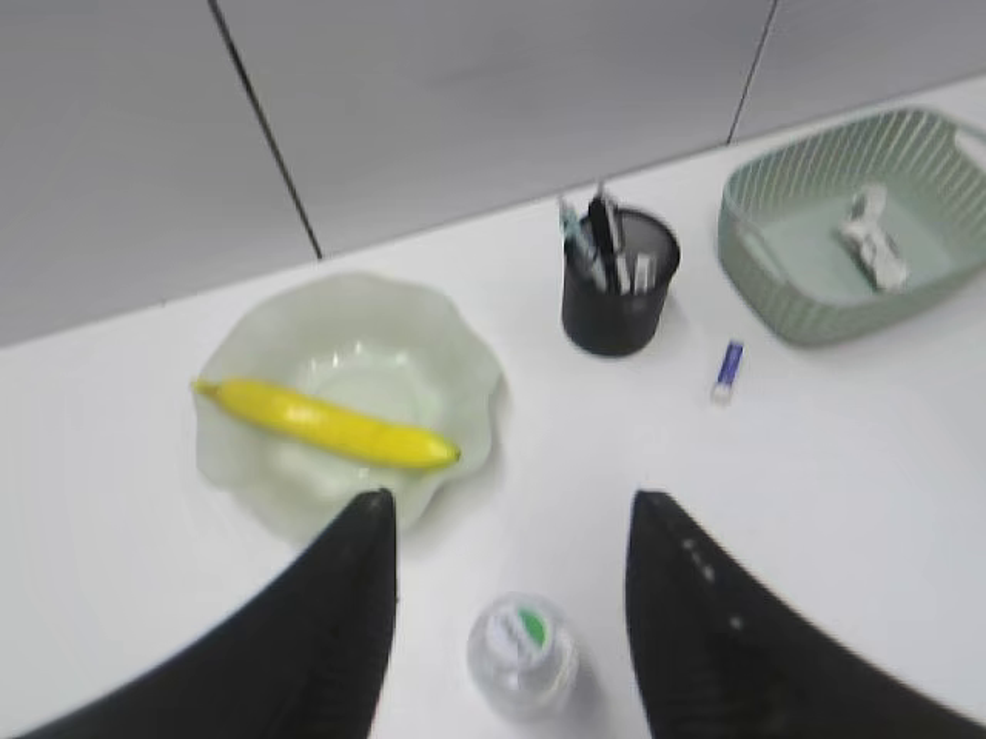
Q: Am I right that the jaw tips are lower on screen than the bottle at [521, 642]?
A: No
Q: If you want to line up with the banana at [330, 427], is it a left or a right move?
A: left
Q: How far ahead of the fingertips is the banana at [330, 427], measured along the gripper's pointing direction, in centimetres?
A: 38.2
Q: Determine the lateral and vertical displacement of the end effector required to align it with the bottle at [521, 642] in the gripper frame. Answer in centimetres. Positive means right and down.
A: 0.9, 17.7
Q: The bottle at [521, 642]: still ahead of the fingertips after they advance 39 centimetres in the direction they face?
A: No
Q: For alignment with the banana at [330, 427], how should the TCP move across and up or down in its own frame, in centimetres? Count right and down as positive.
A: -12.2, 17.9
